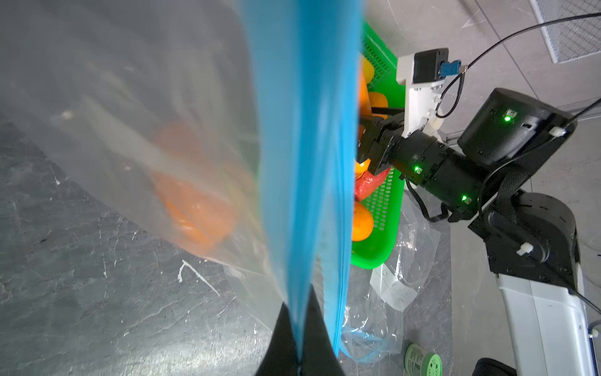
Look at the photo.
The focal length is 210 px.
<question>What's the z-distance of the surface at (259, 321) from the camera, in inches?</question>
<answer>Close to 12.6 inches.</answer>
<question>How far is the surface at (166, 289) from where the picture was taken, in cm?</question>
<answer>The surface at (166, 289) sits about 26.2 centimetres away.</answer>
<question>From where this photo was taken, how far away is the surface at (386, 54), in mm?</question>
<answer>Depth: 399 millimetres.</answer>
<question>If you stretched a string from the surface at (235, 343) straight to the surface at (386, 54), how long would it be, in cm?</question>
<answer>It comes to 51.8 centimetres.</answer>
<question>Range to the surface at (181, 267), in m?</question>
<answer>Approximately 0.273 metres.</answer>
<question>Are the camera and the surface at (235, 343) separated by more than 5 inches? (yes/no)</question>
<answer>yes</answer>
